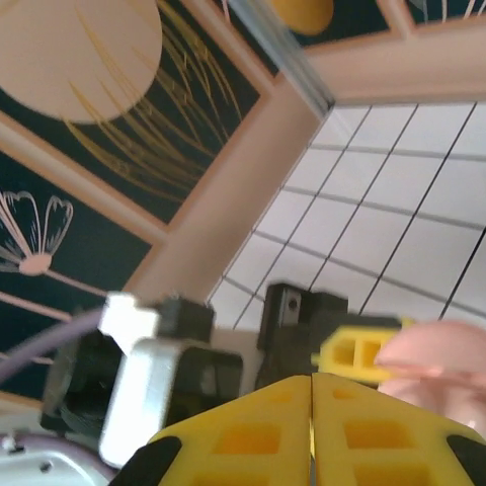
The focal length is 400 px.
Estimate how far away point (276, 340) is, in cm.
18.2
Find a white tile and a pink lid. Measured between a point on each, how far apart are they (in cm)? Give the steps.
White tile: at (372, 235), depth ≈ 57.1 cm
Pink lid: at (456, 351), depth ≈ 12.2 cm
Difference across the image ≈ 7.1 cm
Depth difference = 57.1 - 12.2 = 44.9 cm
Total distance = √(difference across the image² + depth difference²) = √(7.1² + 44.9²) = 45.5 cm
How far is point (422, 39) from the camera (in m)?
0.586
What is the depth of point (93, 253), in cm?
64.4
